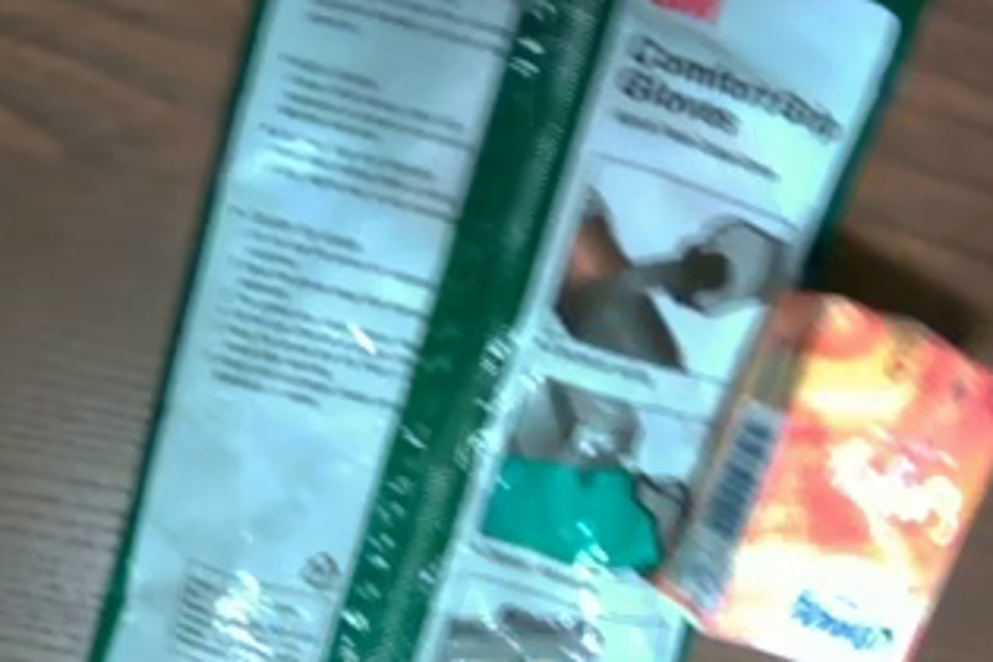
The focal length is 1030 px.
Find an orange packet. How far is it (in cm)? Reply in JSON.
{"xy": [865, 430], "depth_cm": 21.1}
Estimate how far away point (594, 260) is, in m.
0.215
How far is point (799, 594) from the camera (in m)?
0.213
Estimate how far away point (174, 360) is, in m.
0.227
